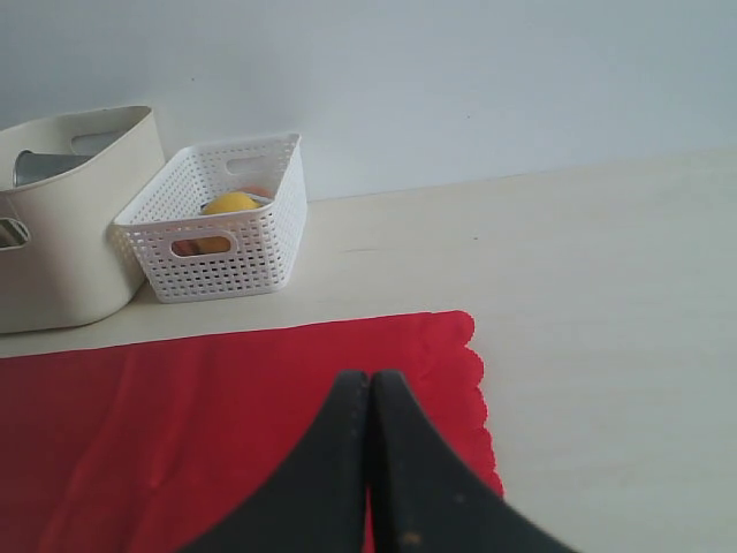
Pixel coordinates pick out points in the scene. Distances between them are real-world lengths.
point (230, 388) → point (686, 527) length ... 29 cm
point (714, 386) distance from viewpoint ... 37 cm
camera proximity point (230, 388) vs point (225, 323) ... Point (230, 388)
